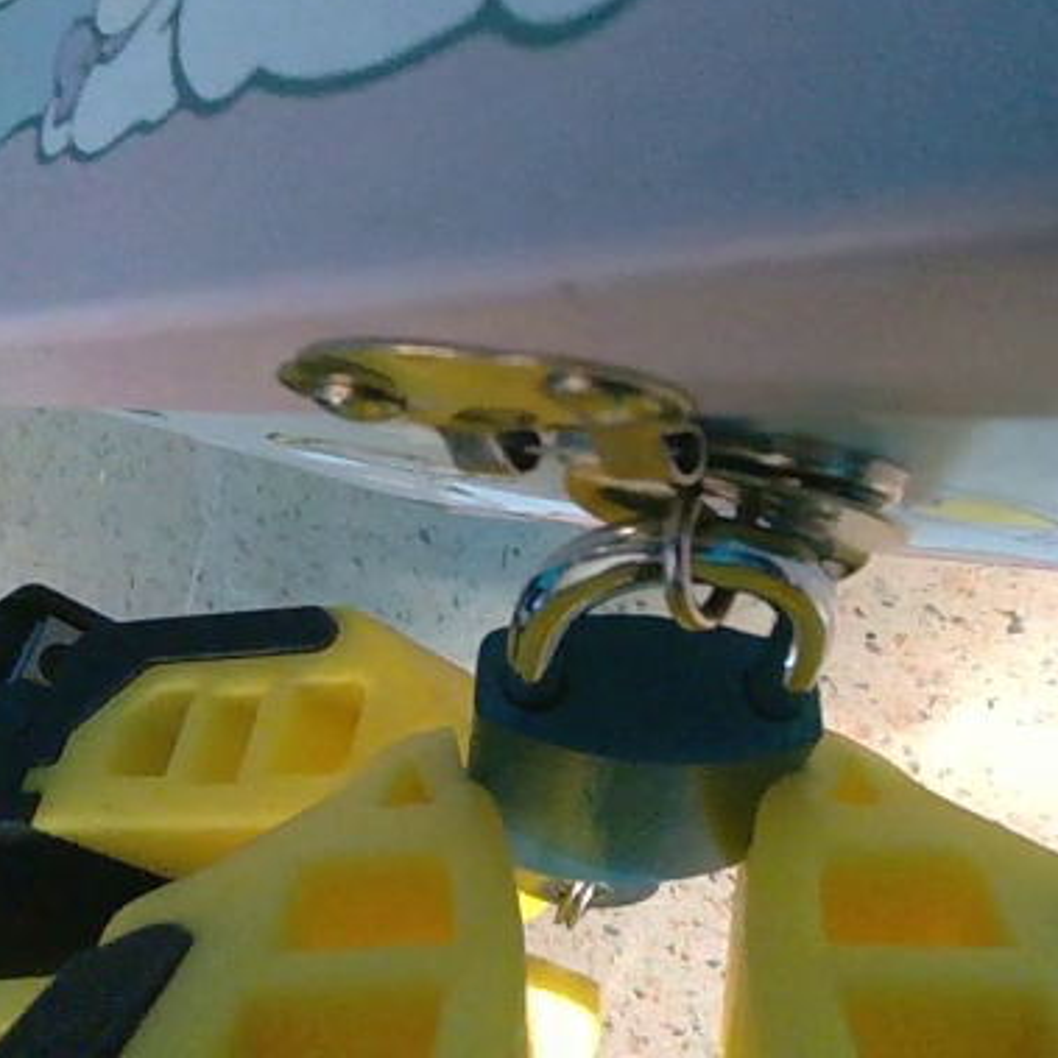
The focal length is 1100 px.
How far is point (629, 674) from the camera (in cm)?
8.3
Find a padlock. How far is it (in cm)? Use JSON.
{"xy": [635, 738], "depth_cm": 7.8}
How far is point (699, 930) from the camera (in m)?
0.214
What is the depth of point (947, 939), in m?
0.071
